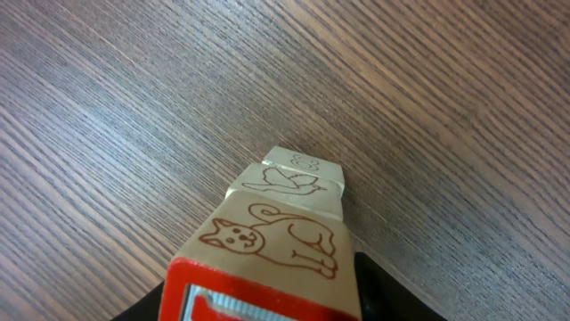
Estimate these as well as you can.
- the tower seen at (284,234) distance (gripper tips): 3.7 cm.
